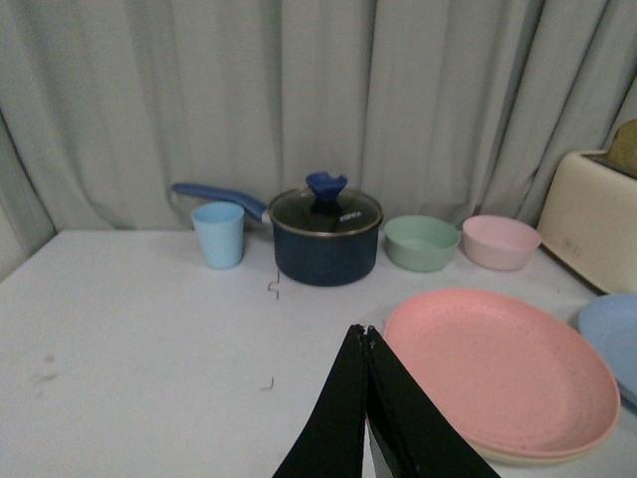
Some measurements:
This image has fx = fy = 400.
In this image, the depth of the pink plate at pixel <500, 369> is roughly 42.7cm.
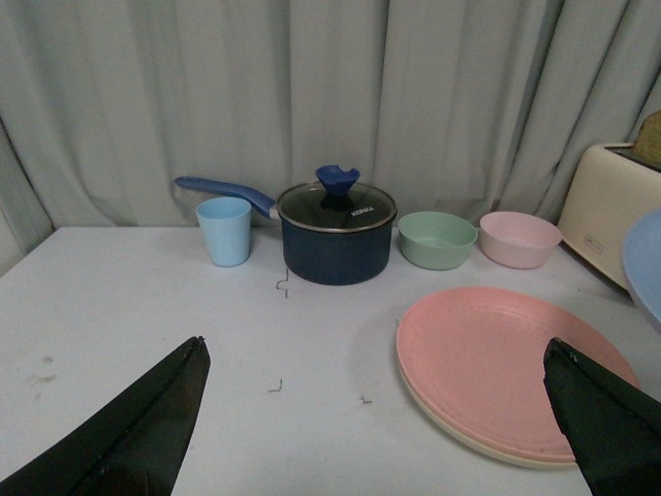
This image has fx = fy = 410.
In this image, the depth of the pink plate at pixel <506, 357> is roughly 44.0cm.
